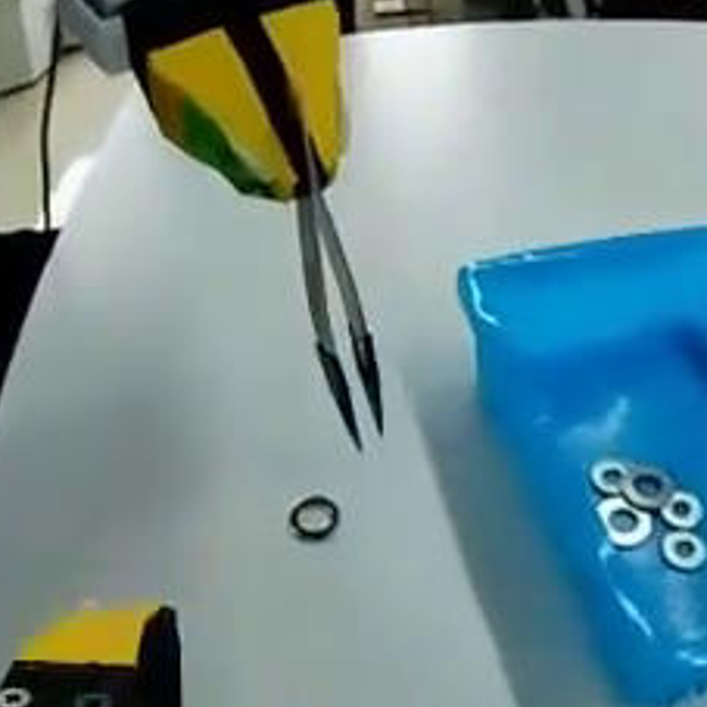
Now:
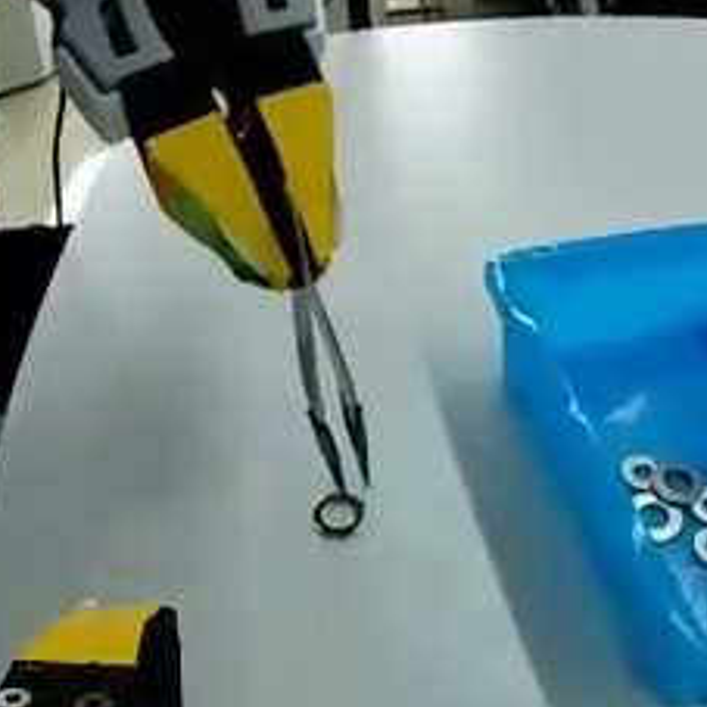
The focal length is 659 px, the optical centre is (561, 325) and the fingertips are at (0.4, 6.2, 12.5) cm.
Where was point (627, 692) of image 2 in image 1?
[596, 695]
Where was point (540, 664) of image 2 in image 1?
[512, 667]
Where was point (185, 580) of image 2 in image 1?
[173, 585]
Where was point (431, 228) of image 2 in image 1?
[411, 232]
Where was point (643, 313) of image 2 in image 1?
[615, 319]
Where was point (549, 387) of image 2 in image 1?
[521, 394]
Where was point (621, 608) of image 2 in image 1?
[589, 612]
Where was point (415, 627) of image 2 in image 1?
[390, 629]
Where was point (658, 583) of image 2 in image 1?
[625, 587]
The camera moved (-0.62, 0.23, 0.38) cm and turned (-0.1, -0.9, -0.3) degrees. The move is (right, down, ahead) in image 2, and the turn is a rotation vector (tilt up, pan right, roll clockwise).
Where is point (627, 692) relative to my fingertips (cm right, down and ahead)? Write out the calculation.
Same point in image 1: (596, 695)
Lens distortion: too large to triangulate
Depth ≈ 17.0 cm
Right of the camera ≈ 1.9 cm
Down from the camera ≈ 10.7 cm
From the fingertips = (right, down, depth) − fingertips = (1.9, 10.7, 17.0) − (0.4, 6.2, 12.5) = (1.5, 4.5, 4.5) cm
Between the fingers? no
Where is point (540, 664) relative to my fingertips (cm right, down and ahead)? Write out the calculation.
Same point in image 1: (512, 667)
Lens distortion: too large to triangulate
Depth ≈ 17.6 cm
Right of the camera ≈ -0.6 cm
Down from the camera ≈ 10.0 cm
From the fingertips = (right, down, depth) − fingertips = (-0.6, 10.0, 17.6) − (0.4, 6.2, 12.5) = (-1.0, 3.8, 5.1) cm
Between the fingers? no
